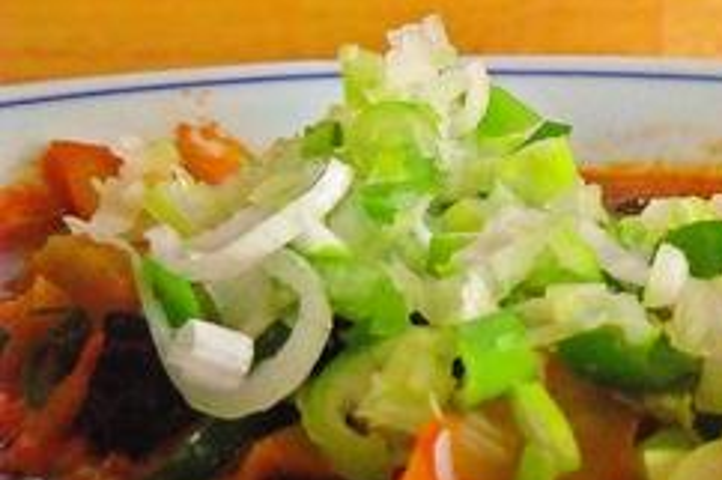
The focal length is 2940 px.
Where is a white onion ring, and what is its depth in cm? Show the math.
Position in the image: (255, 231)
Edges: (171, 269), (350, 183)
Apparent size = √((350 - 171)² + (269 - 183)²) = 199 px
Physical size ≈ 2.1 cm
Distance = focal length × physical size / apparent size = 2940 × 2.1 / 199 = 31.0 cm
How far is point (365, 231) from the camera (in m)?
0.315
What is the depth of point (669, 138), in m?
0.406
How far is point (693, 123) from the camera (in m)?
0.407
